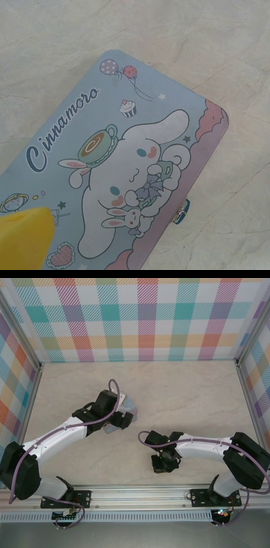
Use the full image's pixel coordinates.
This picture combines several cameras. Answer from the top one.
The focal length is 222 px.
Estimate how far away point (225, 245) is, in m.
0.218
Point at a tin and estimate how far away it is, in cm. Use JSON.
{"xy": [70, 124], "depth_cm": 18.1}
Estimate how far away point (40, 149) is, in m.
0.176
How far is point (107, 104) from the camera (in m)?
0.184
